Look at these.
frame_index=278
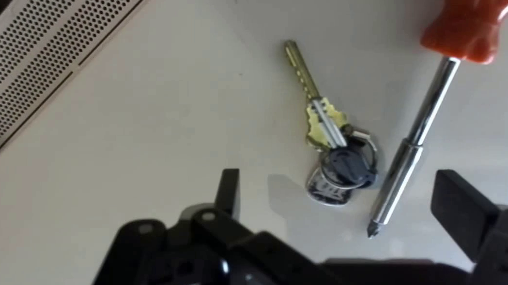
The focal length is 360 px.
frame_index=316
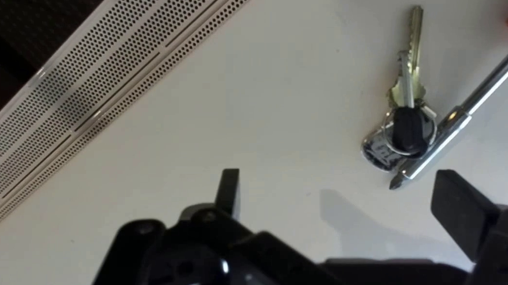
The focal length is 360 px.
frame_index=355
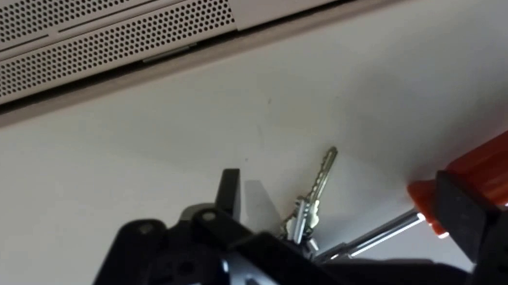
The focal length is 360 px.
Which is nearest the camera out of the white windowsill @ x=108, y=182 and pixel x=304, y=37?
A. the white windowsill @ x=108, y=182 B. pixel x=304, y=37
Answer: B.
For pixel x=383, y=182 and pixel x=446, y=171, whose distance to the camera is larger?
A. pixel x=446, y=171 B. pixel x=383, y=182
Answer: B.
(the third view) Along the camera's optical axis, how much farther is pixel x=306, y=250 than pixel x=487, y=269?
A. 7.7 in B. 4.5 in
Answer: B.
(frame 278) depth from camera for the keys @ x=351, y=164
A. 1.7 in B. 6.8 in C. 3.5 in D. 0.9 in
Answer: B.
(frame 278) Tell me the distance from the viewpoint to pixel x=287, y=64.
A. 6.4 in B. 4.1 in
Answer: A.
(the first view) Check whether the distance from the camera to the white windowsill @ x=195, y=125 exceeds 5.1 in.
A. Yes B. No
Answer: A.
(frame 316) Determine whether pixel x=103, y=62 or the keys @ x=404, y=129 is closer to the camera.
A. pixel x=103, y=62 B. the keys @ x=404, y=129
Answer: B.
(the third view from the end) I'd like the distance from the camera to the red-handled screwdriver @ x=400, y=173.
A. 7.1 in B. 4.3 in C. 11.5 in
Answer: A.
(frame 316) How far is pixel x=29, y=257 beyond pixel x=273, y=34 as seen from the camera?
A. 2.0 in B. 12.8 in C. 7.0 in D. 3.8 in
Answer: D.
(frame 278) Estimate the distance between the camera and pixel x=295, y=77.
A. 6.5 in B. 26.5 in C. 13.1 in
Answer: A.
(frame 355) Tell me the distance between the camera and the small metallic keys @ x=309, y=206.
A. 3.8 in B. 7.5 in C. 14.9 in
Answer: B.
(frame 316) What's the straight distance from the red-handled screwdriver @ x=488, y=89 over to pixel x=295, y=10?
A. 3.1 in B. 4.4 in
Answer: B.
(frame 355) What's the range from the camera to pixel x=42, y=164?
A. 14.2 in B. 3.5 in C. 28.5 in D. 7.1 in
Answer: D.
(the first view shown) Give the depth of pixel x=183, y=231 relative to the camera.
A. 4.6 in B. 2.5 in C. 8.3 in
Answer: A.
